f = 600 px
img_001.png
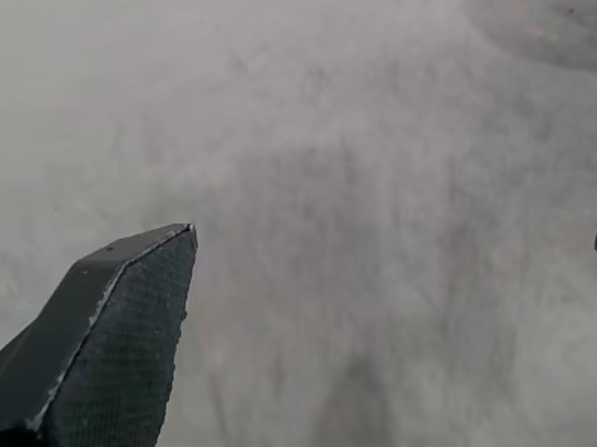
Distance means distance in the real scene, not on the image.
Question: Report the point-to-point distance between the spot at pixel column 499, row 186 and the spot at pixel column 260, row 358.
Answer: 9.6 cm

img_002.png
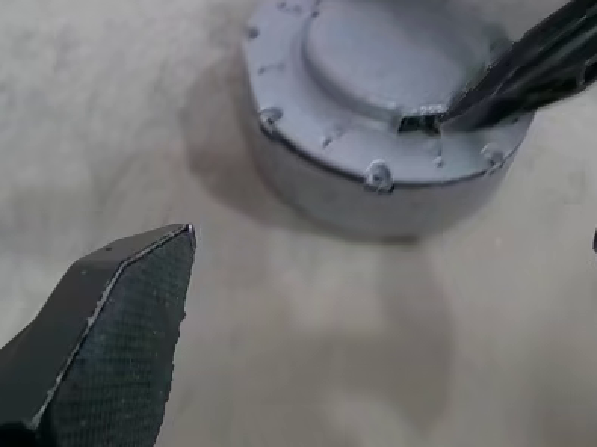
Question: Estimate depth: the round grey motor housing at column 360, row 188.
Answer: 15.4 cm

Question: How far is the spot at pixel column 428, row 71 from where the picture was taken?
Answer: 16.2 cm

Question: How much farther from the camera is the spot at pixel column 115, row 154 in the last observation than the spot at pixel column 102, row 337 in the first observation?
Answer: 12.2 cm

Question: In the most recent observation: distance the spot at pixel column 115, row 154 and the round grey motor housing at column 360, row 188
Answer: 8.4 cm

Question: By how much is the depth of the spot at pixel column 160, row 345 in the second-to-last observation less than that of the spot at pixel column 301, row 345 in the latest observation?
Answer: 7.0 cm

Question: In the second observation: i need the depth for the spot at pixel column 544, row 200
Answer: 19.0 cm

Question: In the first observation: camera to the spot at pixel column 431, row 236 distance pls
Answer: 19.1 cm

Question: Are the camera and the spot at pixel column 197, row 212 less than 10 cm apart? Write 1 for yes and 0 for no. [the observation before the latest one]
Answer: 0

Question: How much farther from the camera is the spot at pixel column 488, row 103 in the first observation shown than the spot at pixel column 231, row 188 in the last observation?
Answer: 3.0 cm

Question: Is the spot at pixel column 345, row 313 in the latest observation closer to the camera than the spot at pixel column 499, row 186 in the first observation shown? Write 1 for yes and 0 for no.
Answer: 1

